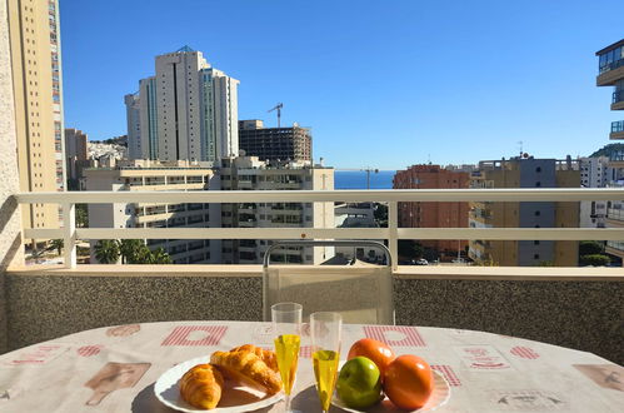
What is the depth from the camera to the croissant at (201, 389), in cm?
71.0
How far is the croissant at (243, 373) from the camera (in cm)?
74.1
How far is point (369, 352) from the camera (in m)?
0.768
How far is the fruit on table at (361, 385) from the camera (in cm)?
69.4
